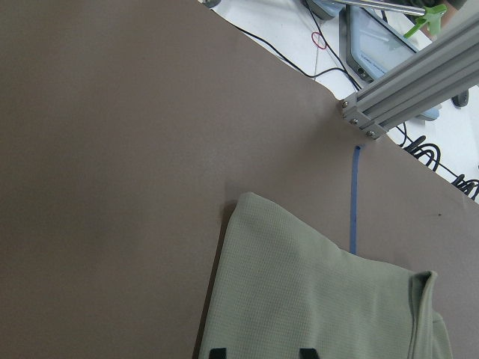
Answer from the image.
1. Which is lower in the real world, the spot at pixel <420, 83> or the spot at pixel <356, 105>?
the spot at pixel <356, 105>
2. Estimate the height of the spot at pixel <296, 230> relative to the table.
0.017 m
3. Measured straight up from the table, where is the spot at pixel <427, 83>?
0.107 m
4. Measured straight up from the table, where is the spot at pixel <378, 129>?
0.024 m
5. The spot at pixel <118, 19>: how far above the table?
0.000 m
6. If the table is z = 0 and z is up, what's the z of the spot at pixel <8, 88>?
0.000 m
